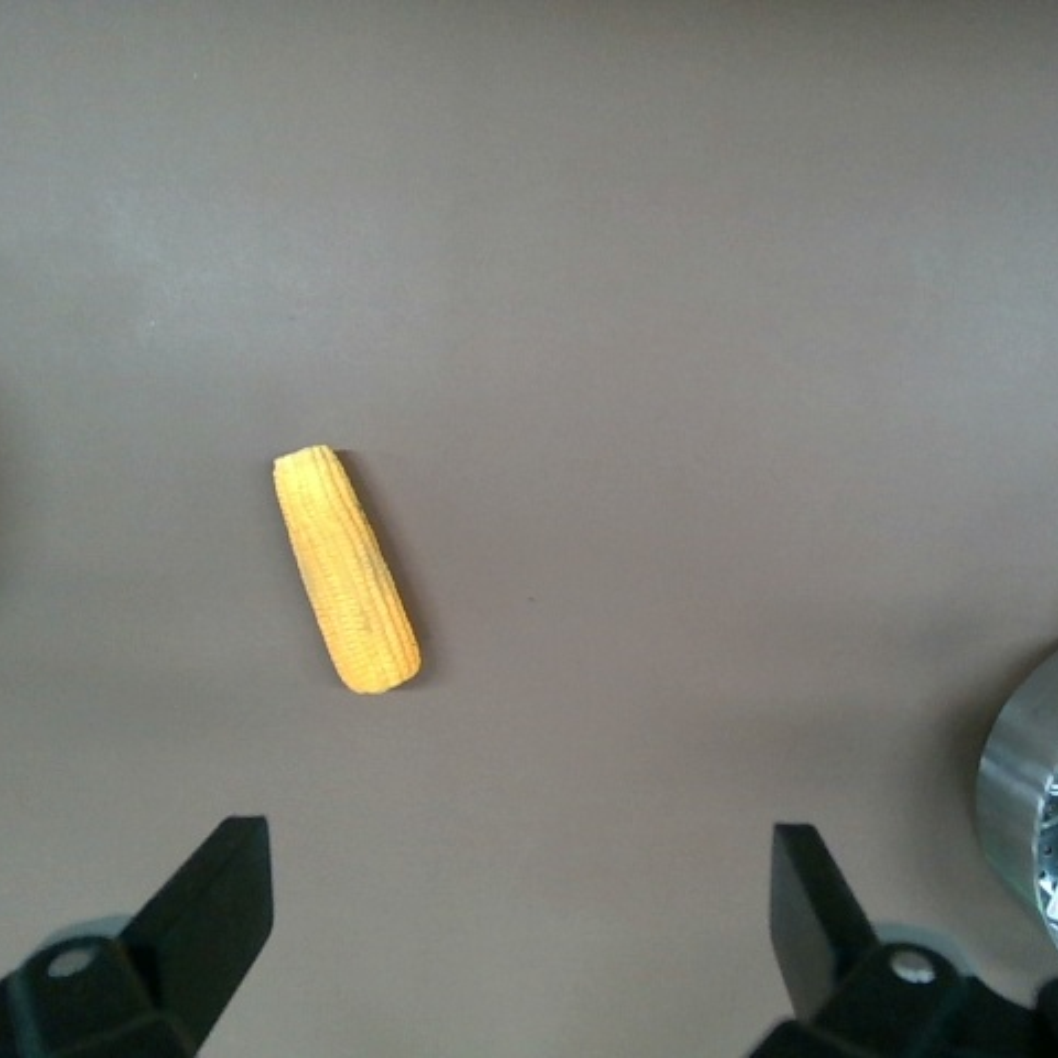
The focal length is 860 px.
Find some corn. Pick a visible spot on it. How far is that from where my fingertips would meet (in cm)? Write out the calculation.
Where the fingertips would meet: pixel (529, 842), depth ≈ 16.4 cm
Corn: pixel (355, 605), depth ≈ 50.0 cm
Ahead = object depth - fingertip depth = 50.0 - 16.4 = 33.6 cm
Right of the fingertips ≈ -12.4 cm
Down from the fingertips ≈ -1.7 cm
Total distance = sqrt(ahead^2 + right^2 + down^2) = sqrt(33.6^2 + (-12.4)^2 + (-1.7)^2) = 35.9 cm
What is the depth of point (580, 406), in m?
0.53
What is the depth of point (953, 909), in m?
0.58
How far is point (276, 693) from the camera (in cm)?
55.7
